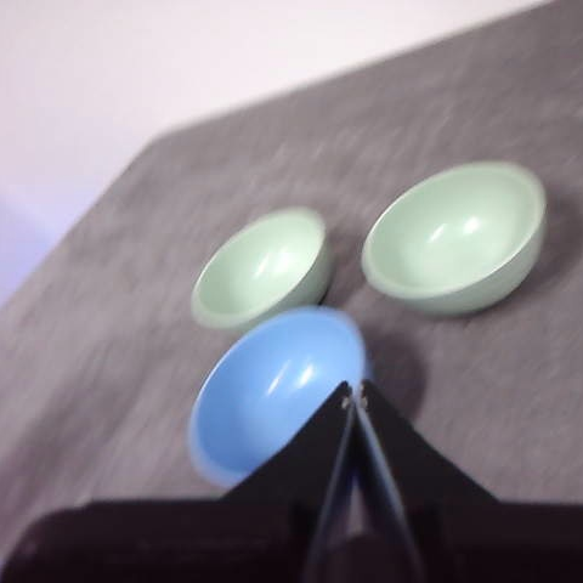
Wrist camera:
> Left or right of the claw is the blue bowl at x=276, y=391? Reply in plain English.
In the photo, the blue bowl at x=276, y=391 is found to the left of the gripper.
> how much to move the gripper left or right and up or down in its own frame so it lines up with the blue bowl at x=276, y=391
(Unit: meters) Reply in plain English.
Aligning the claw with the blue bowl at x=276, y=391 in gripper coordinates takes 0.062 meters left and 0.158 meters down.
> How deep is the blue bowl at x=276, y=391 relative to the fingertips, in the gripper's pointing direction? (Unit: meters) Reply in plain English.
Measured along the approach axis, the fingertips are short of the blue bowl at x=276, y=391 by 0.257 meters.
